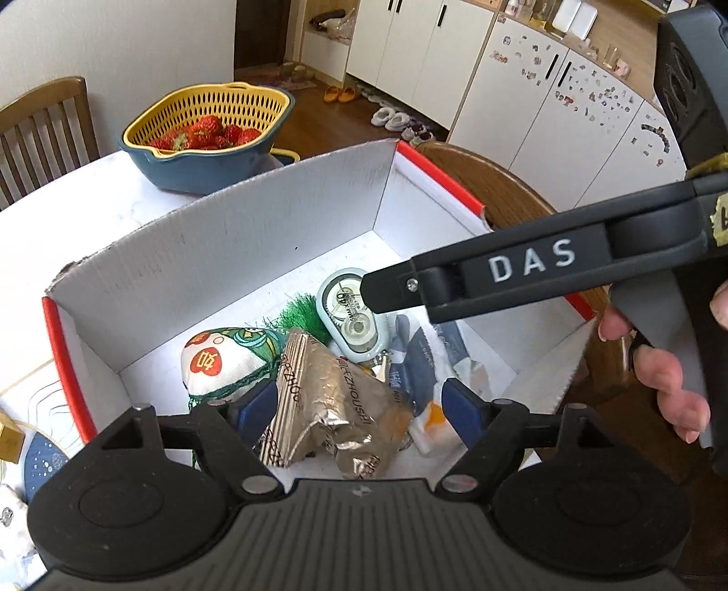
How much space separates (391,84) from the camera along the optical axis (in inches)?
74.45

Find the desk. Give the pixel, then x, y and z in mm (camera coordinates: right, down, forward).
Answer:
(104,182), at (-327, -154, 323)

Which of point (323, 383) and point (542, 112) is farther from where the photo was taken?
point (542, 112)

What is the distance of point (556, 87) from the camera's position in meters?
1.16

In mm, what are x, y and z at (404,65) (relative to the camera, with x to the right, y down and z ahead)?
(269, -1475, 1726)

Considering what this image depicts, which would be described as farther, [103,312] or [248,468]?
[103,312]

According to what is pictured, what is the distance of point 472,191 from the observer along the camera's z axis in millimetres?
467

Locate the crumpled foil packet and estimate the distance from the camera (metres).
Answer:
(332, 400), 0.174 metres

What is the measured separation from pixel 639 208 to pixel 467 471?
7.9 centimetres

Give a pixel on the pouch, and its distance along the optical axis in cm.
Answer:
[218, 364], 18.4 cm

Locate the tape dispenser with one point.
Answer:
(348,314)

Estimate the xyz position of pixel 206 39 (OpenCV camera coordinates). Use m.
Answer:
(-0.511, -0.869, 0.783)

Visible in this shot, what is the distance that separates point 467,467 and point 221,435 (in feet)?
0.20

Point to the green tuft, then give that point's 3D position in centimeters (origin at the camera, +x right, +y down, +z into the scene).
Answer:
(302, 316), at (-4.7, 1.1, 27.1)

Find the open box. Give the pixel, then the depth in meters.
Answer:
(255, 237), 0.236 meters

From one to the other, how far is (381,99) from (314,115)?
1.676ft

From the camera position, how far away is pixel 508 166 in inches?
63.37

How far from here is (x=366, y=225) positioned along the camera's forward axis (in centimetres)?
32.8

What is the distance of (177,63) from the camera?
2.575ft

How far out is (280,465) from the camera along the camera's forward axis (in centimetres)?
15.6

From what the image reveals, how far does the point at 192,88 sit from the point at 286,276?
29.7cm

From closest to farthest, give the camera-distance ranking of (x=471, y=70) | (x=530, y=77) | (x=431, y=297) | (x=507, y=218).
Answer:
(x=431, y=297)
(x=507, y=218)
(x=530, y=77)
(x=471, y=70)

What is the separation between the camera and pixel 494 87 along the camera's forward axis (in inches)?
55.49
